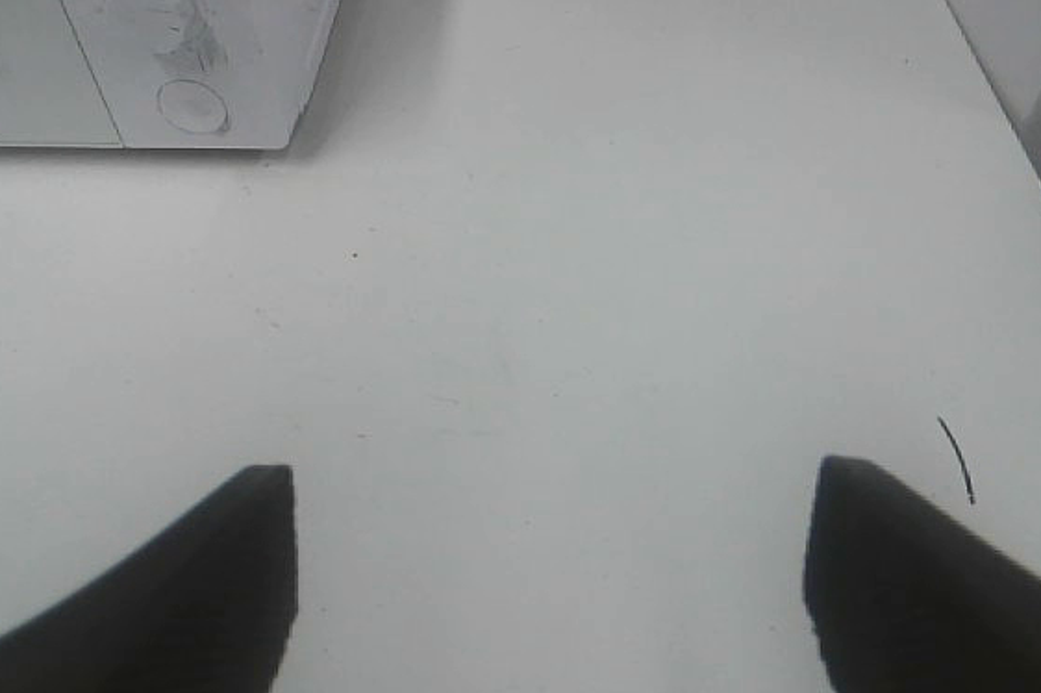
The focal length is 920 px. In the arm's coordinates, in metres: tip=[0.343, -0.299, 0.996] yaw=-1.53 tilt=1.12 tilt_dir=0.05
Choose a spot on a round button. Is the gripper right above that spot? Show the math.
Round button: pixel (191, 104)
Going straight down, the gripper lands: below the image
Error right in the image ≈ -0.183 m
Error up in the image ≈ 0.350 m
Image right, in the arm's axes = (cos(yaw), sin(yaw)) = (cos(-1.53), sin(-1.53)) = (0.041, -0.999)
Image up, in the arm's axes = (-sin(yaw), cos(yaw)) = (0.999, 0.041)
Move = error right * image right + error up * image up = -0.183 * (0.041, -0.999) + 0.350 * (0.999, 0.041) = (0.342, 0.197) m
Goal = tip + move = (0.343, -0.299) + (0.342, 0.197) = (0.685, -0.102) m
Length of the move = sqrt(0.342^2 + 0.197^2) = 0.395 m
Lined up (within 0.02 m)? 0.395 >= 0.02, so no
